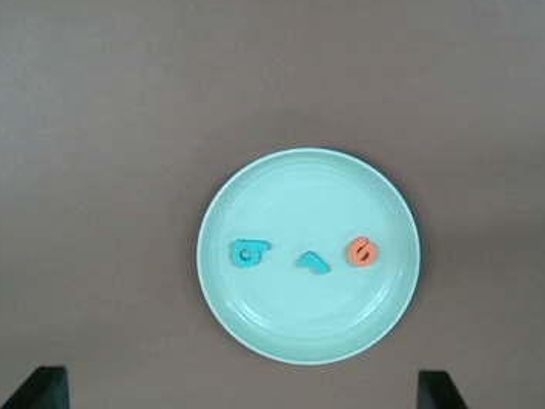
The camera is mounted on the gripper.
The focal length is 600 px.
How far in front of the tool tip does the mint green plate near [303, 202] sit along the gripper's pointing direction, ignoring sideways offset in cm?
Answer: 38.4 cm.
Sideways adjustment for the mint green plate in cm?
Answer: 2.9 cm to the right.
